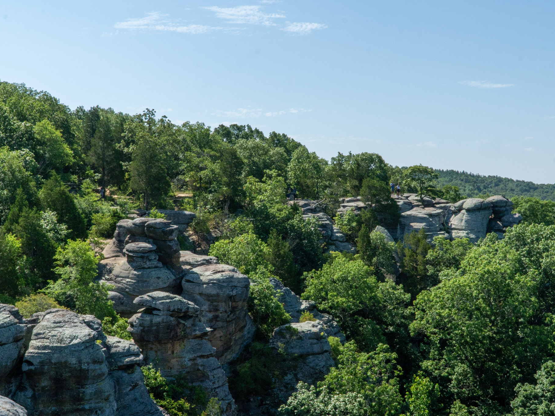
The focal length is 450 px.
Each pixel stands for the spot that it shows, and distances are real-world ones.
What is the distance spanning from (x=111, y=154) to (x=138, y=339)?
49.0 meters

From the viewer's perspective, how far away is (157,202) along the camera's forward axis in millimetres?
58480

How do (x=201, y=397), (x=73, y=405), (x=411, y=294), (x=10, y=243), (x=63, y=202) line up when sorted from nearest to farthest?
(x=73, y=405) → (x=201, y=397) → (x=10, y=243) → (x=63, y=202) → (x=411, y=294)

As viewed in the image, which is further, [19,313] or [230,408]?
[230,408]

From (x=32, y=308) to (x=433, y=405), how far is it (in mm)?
32601

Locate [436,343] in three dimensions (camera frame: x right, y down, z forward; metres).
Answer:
(15.55, 13.25, 43.19)

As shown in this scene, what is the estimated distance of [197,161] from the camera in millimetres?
73938

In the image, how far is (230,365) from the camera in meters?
37.6

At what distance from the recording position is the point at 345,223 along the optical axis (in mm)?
75117

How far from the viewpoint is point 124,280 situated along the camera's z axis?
36731mm

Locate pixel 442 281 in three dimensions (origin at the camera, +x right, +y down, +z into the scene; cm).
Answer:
(2052, 911, 5508)

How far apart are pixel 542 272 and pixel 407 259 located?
21.3 meters

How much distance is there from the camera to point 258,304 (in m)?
41.3

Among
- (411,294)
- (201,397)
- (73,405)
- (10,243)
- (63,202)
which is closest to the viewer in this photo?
(73,405)

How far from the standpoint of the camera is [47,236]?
4076cm

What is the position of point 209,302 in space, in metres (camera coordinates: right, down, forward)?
(-5.65, 7.80, 36.95)

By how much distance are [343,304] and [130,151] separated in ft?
138

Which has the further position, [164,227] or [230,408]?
[164,227]

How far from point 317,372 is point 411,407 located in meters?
10.2

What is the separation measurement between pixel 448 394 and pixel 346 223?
37847 mm

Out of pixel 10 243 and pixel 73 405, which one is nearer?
pixel 73 405

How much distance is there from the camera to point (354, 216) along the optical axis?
75.7 metres

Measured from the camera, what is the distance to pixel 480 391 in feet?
127
